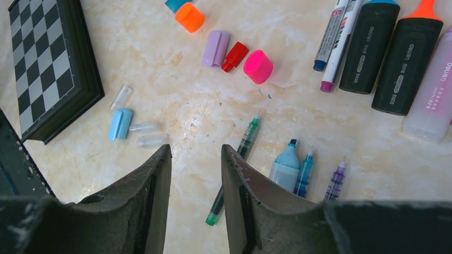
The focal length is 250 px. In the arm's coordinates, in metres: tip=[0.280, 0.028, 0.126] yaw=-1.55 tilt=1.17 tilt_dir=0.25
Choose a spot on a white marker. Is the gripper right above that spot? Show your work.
White marker: at (343, 34)
Where the gripper would land: (255, 162)
Offset right in the image ≈ 0.090 m
Offset up in the image ≈ 0.106 m
Image right, in the arm's axes = (cos(yaw), sin(yaw)) = (cos(-1.55), sin(-1.55)) = (0.021, -1.000)
Image up, in the arm's axes = (-sin(yaw), cos(yaw)) = (1.000, 0.021)
Move = offset right × image right + offset up × image up = 0.090 × (0.021, -1.000) + 0.106 × (1.000, 0.021) = (0.108, -0.088) m
Goal = tip + move = (0.280, 0.028) + (0.108, -0.088) = (0.388, -0.060) m
Distance to move = √(0.108² + (-0.088)²) = 0.139 m
Lined up (within 0.02 m)? 0.139 ≥ 0.02, so no
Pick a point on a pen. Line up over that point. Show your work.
Pen: at (250, 134)
Where the gripper would land: (255, 162)
Offset right in the image ≈ -0.001 m
Offset up in the image ≈ 0.027 m
Image right, in the arm's axes = (cos(yaw), sin(yaw)) = (cos(-1.55), sin(-1.55)) = (0.021, -1.000)
Image up, in the arm's axes = (-sin(yaw), cos(yaw)) = (1.000, 0.021)
Move = offset right × image right + offset up × image up = -0.001 × (0.021, -1.000) + 0.027 × (1.000, 0.021) = (0.027, 0.002) m
Goal = tip + move = (0.280, 0.028) + (0.027, 0.002) = (0.307, 0.030) m
Distance to move = √(0.027² + 0.002²) = 0.027 m
Lined up before the move (within 0.02 m)? 0.027 ≥ 0.02, so no
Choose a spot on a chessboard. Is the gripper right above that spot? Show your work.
Chessboard: at (58, 81)
Where the gripper would land: (255, 162)
Offset right in the image ≈ -0.283 m
Offset up in the image ≈ 0.126 m
Image right, in the arm's axes = (cos(yaw), sin(yaw)) = (cos(-1.55), sin(-1.55)) = (0.021, -1.000)
Image up, in the arm's axes = (-sin(yaw), cos(yaw)) = (1.000, 0.021)
Move = offset right × image right + offset up × image up = -0.283 × (0.021, -1.000) + 0.126 × (1.000, 0.021) = (0.120, 0.286) m
Goal = tip + move = (0.280, 0.028) + (0.120, 0.286) = (0.400, 0.314) m
Distance to move = √(0.120² + 0.286²) = 0.310 m
Lined up (within 0.02 m)? 0.310 ≥ 0.02, so no
